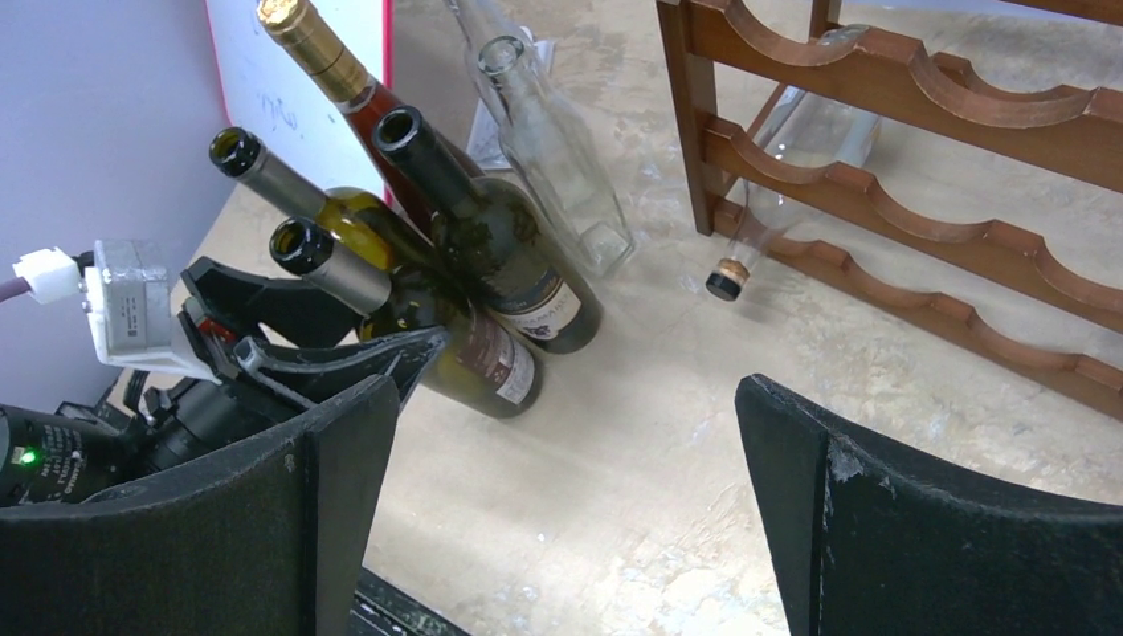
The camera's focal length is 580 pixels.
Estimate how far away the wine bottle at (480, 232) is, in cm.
38.1
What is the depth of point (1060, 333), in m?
0.433
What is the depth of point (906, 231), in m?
0.363
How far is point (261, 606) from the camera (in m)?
0.085
